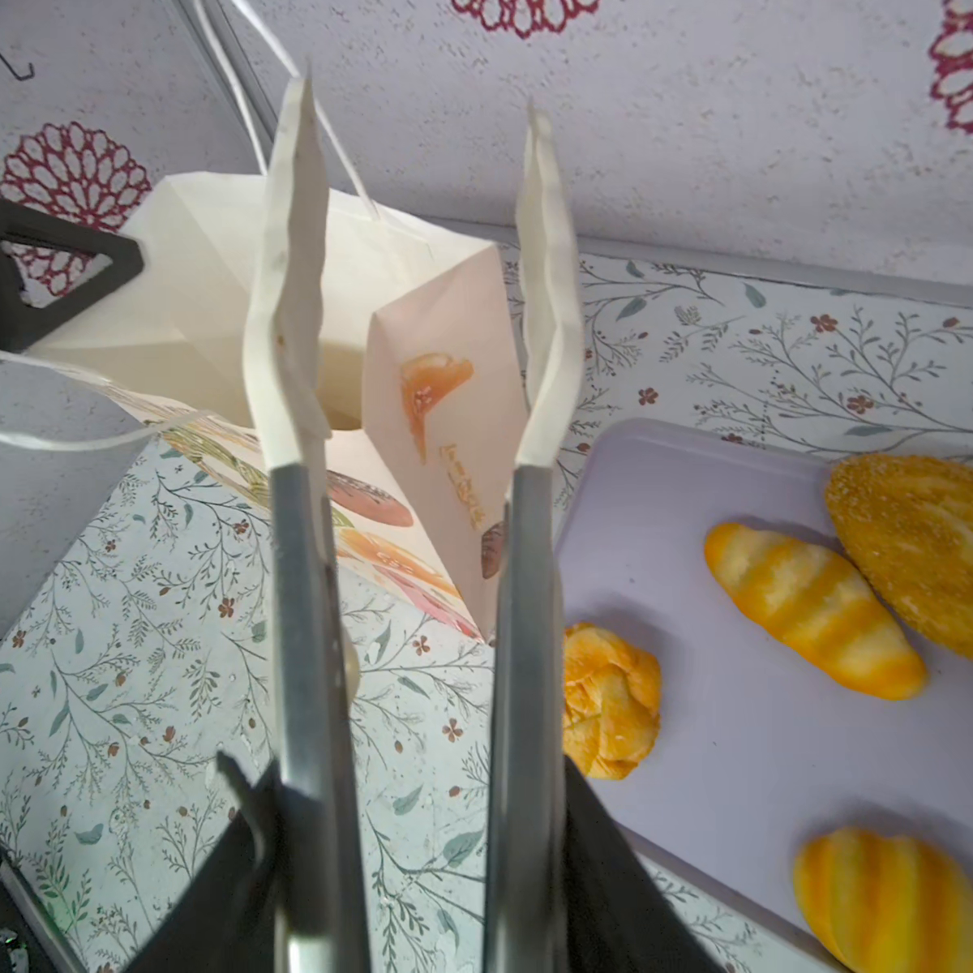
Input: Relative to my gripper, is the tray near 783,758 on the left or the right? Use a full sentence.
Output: With respect to the fingers, the tray near 783,758 is located on the right.
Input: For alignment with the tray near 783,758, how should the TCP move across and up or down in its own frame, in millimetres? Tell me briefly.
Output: Move 217 mm right and 200 mm down.
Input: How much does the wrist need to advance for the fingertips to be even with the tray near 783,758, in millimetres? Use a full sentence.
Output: The remaining forward travel before the fingers are even with the tray near 783,758 is 155 mm.
